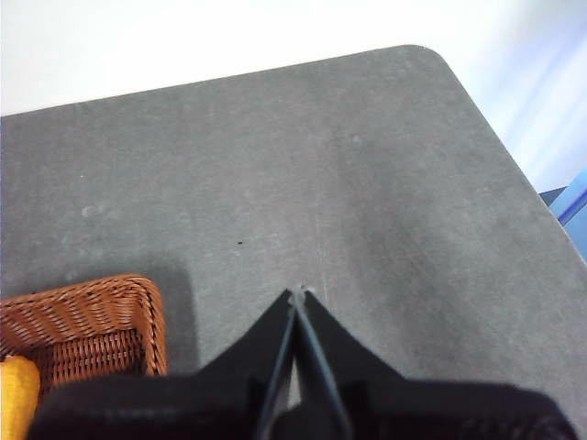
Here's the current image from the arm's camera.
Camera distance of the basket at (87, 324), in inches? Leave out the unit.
15.5

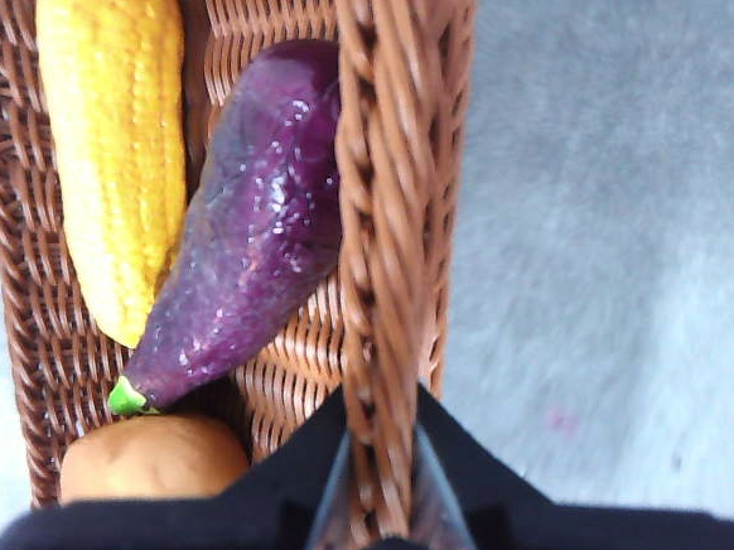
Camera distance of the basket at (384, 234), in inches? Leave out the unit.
3.8

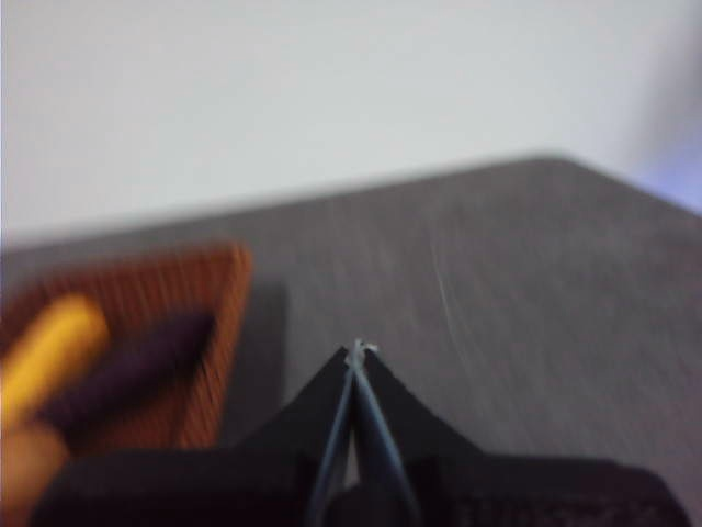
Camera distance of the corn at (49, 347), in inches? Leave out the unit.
13.4

